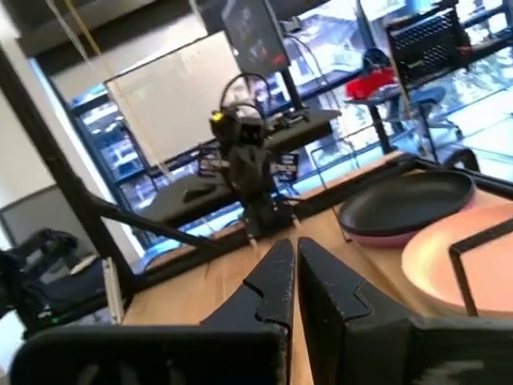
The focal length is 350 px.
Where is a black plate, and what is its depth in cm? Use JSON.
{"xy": [405, 203], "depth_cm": 54.7}
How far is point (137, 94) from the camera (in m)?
3.273
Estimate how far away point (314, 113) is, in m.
1.199
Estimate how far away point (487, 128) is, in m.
3.258
